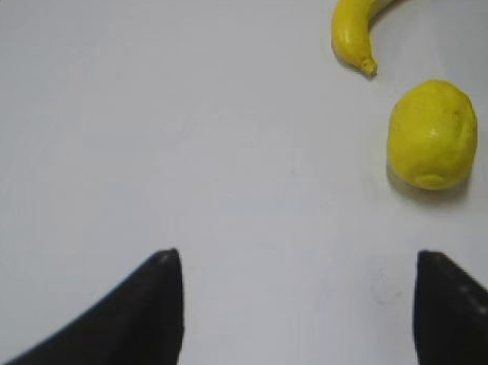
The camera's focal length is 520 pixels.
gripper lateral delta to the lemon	Right: 9.8 cm
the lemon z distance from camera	36.7 cm
